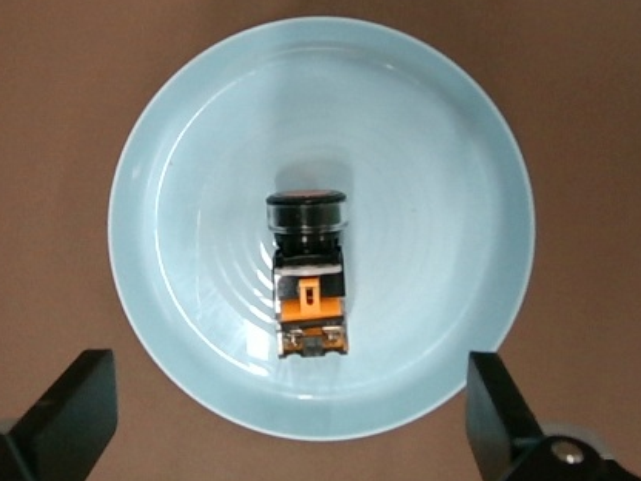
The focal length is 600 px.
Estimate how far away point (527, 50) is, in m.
0.28
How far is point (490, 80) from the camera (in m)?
0.28
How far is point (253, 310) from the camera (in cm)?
27.6
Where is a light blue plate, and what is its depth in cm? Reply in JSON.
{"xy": [322, 102], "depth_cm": 27.1}
